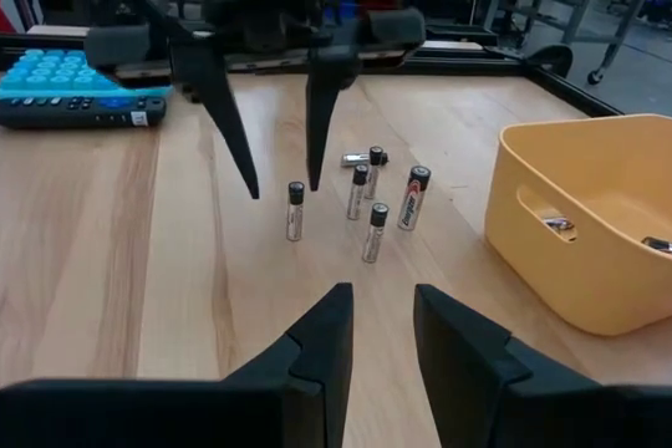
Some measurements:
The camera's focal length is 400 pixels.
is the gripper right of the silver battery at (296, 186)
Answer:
yes
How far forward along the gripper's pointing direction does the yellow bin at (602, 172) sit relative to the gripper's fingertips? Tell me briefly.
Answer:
24.5 centimeters along the approach axis.
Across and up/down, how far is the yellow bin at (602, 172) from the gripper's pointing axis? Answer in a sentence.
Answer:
It's 21.1 centimeters right and 2.3 centimeters down in the gripper's frame.
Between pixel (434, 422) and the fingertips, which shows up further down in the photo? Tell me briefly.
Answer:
Pixel (434, 422) is further down in the photo.
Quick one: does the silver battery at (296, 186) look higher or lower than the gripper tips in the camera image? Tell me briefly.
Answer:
In the camera image, the silver battery at (296, 186) appears higher than the gripper tips.
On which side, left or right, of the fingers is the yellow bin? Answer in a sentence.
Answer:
Pretty sure it's right.
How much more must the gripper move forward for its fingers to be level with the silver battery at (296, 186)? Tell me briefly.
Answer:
Around 15.3 centimeters to go.
